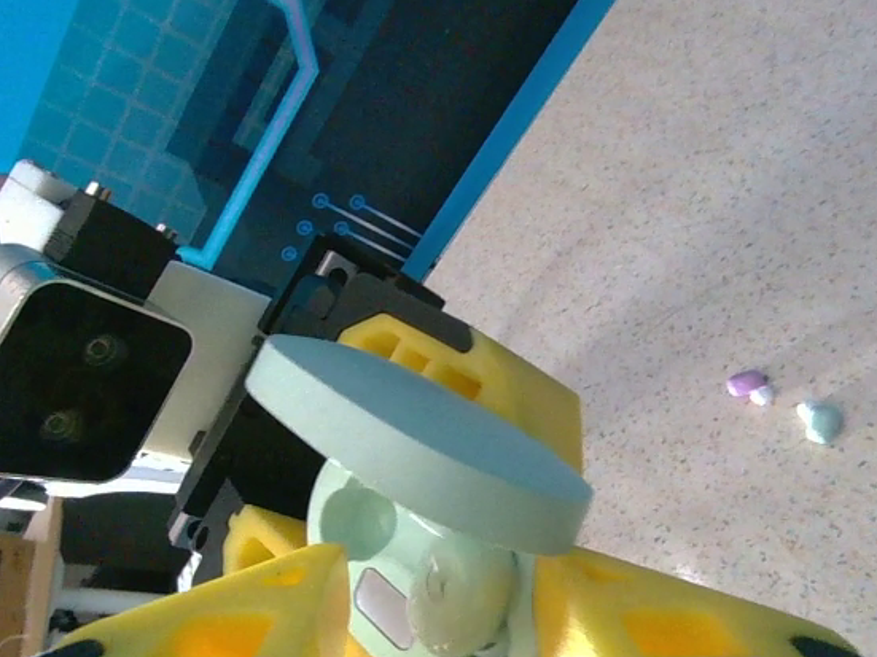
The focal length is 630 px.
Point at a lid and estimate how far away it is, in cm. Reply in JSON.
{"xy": [414, 441], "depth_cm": 7.7}
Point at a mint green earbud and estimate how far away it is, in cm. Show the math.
Location: (462, 600)
Edges: (410, 584), (506, 615)
Apparent size = √((506 − 410)² + (615 − 584)²) = 101 px
Actual size ≈ 1.7 cm
Depth = focal length × actual size ÷ apparent size = 630 × 1.7 ÷ 101 = 10.6 cm
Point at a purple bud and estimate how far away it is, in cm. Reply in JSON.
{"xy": [745, 384], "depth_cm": 38.6}
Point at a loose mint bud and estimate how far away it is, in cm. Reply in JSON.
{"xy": [822, 420], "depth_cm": 35.1}
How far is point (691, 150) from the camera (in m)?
0.49
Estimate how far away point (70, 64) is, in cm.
55.3
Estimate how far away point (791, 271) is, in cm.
39.8
